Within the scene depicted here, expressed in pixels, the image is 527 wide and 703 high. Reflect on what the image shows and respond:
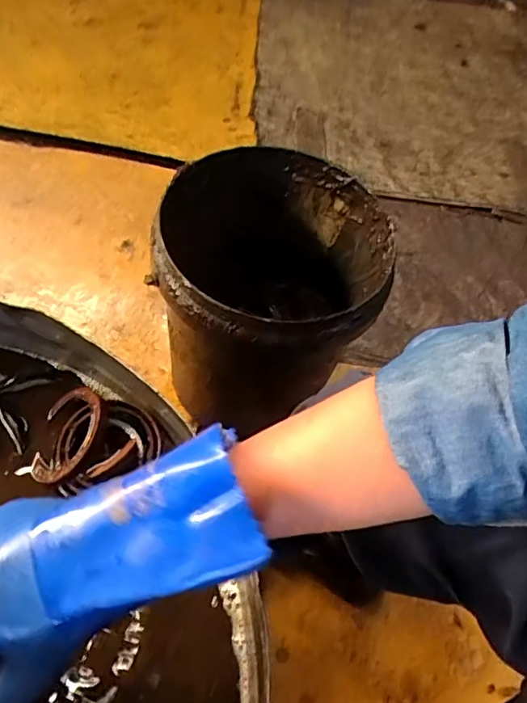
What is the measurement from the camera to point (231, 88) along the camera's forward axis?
1167 mm

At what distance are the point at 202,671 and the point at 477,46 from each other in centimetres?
117.0

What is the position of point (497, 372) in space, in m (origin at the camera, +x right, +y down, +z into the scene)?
(0.123, 0.011, 0.279)

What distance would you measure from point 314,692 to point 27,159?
3.497 ft

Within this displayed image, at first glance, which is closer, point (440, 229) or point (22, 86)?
point (440, 229)

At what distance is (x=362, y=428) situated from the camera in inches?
11.76

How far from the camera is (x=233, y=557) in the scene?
263 millimetres

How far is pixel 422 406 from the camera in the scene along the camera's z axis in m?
0.29

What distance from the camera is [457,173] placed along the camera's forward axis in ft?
3.38

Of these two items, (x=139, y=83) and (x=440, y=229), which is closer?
(x=440, y=229)

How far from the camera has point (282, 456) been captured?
0.995 ft

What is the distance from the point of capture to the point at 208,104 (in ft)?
3.72

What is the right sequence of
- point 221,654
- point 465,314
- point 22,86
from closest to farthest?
1. point 221,654
2. point 465,314
3. point 22,86

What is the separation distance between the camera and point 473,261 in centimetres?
96.7

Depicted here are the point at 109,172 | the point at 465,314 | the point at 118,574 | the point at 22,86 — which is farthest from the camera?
the point at 22,86

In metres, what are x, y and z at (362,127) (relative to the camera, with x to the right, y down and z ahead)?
(0.195, -0.441, 1.046)

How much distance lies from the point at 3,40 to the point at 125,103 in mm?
454

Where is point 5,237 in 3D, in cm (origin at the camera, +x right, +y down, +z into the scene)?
(-47.9, -21.1, 98.7)

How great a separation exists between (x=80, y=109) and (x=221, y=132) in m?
0.34

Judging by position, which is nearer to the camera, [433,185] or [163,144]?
[433,185]

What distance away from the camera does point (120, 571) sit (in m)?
0.27

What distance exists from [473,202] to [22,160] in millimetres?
900

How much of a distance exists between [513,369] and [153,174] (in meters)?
0.91
